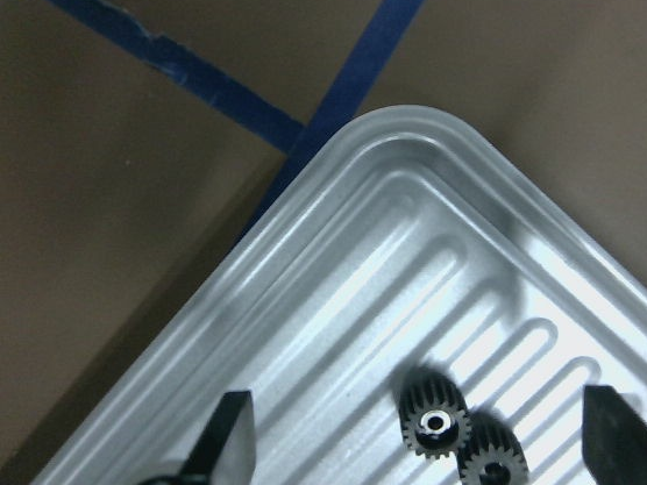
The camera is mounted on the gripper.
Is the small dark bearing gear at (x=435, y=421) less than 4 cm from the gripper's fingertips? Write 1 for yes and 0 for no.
1
